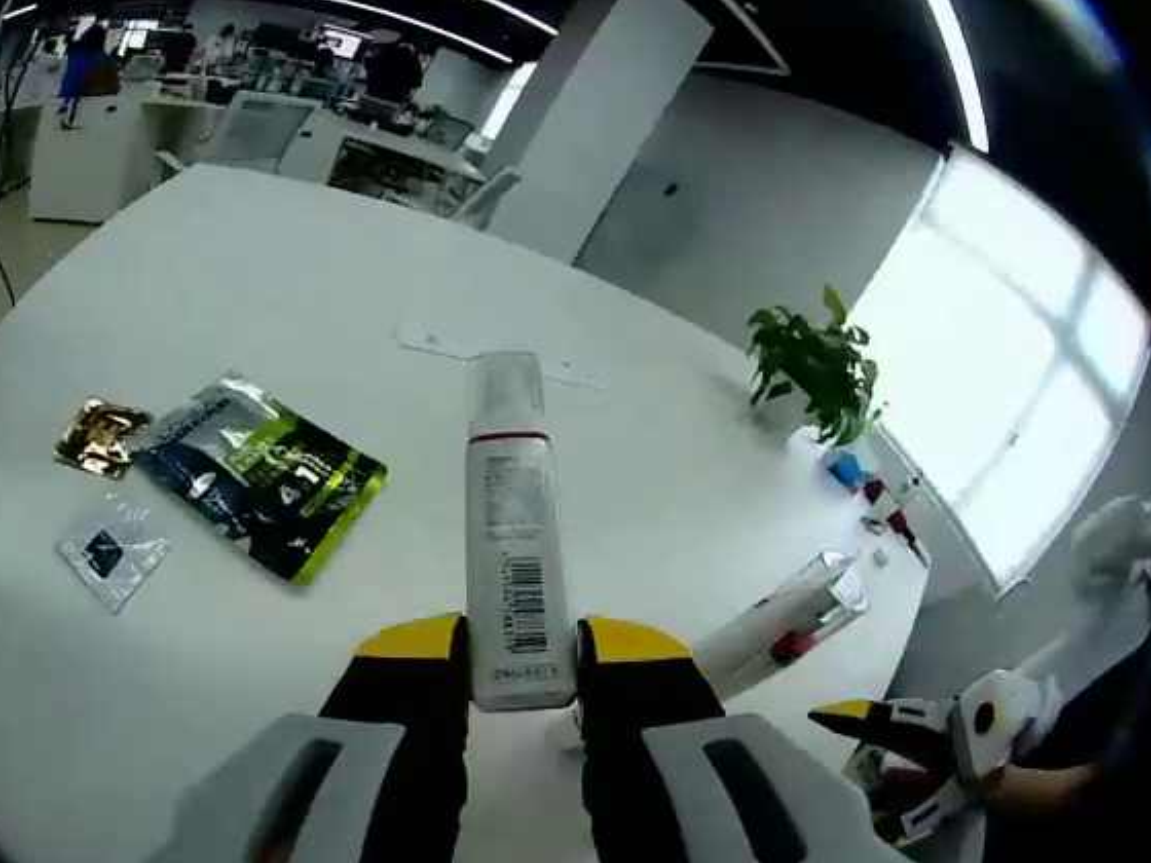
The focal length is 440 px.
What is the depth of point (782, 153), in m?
2.189
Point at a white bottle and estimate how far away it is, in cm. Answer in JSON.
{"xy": [512, 527], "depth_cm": 11.9}
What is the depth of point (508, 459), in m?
0.133
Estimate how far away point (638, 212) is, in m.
3.269
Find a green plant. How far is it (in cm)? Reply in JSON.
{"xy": [814, 364], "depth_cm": 77.2}
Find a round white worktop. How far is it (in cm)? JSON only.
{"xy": [266, 280], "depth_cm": 42.4}
